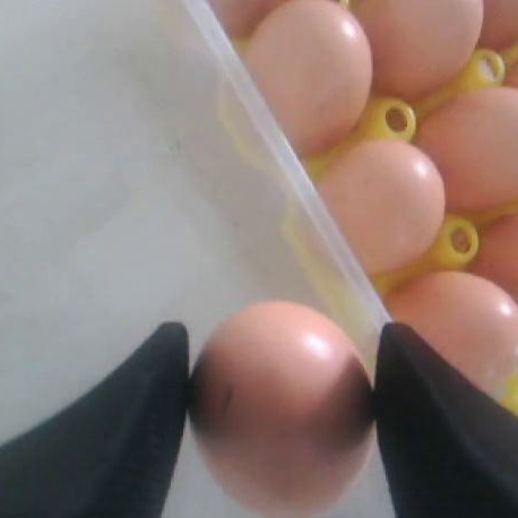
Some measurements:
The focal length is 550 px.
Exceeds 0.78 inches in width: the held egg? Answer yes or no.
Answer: Yes.
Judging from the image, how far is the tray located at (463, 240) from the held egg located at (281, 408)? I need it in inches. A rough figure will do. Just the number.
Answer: 5
